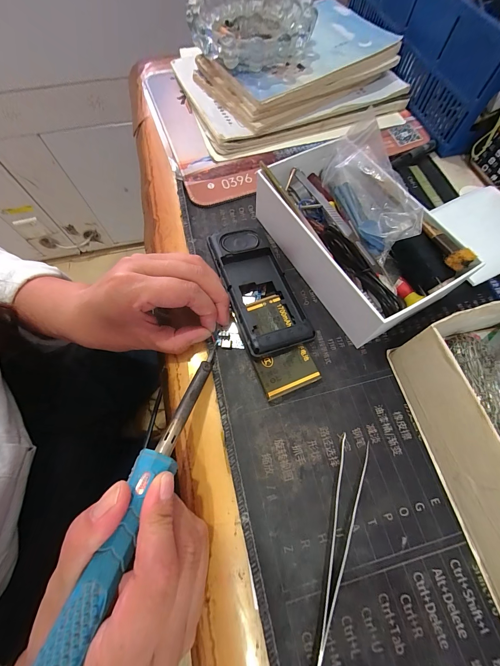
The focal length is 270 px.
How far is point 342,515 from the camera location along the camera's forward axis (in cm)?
18.4

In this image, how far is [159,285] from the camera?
0.619ft

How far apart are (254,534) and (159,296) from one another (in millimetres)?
169

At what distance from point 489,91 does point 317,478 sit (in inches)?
15.42

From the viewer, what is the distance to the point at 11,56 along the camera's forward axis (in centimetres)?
61.9

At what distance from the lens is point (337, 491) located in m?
0.189

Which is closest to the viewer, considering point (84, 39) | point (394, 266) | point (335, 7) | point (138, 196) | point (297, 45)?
point (394, 266)

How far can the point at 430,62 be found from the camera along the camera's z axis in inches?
11.89

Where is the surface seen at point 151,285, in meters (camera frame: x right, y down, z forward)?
(-0.067, -0.033, 0.187)

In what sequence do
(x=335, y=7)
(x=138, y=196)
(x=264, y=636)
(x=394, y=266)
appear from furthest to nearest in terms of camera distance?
(x=138, y=196) > (x=335, y=7) > (x=394, y=266) > (x=264, y=636)

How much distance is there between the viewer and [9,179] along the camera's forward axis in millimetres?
834

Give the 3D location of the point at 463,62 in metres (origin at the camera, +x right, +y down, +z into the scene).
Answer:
(0.222, -0.283, 0.275)

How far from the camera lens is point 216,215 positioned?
0.284 metres

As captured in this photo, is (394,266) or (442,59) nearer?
(394,266)

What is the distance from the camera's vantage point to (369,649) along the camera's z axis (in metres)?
0.161

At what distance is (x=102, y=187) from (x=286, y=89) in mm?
878

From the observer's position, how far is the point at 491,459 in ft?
0.502

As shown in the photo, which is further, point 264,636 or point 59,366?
point 59,366

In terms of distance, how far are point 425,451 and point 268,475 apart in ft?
0.376

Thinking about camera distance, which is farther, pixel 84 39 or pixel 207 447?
pixel 84 39

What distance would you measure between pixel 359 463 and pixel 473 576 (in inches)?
3.41

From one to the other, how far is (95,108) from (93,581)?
99.5cm

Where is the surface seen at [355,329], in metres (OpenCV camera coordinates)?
(0.084, -0.003, 0.216)
